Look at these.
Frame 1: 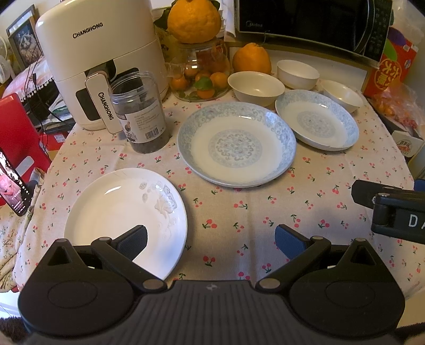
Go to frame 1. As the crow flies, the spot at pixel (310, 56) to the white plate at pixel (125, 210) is 60.4 centimetres.
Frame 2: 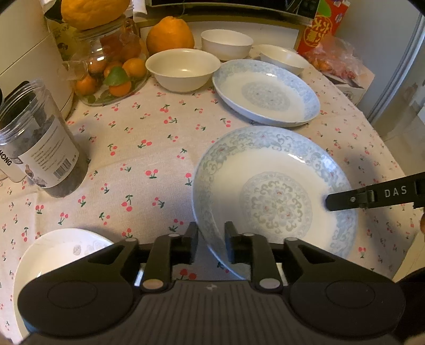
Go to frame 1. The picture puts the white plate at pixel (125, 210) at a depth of 25.3 centimetres.
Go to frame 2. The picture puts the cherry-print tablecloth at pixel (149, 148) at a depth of 22.4 centimetres.
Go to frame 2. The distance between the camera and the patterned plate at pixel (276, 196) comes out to 19.5 centimetres.
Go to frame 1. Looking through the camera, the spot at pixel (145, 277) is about 6.3 centimetres away.
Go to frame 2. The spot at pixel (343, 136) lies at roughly 27.6 centimetres from the camera.
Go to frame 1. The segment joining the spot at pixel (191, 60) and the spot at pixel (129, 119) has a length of 19.0 centimetres.
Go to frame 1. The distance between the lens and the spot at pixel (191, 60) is 34.0 centimetres.
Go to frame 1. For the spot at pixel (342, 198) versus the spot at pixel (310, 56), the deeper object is the spot at pixel (310, 56).
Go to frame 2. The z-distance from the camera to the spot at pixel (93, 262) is 6.6 centimetres.
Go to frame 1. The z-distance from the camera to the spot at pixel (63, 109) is 59.2 centimetres.
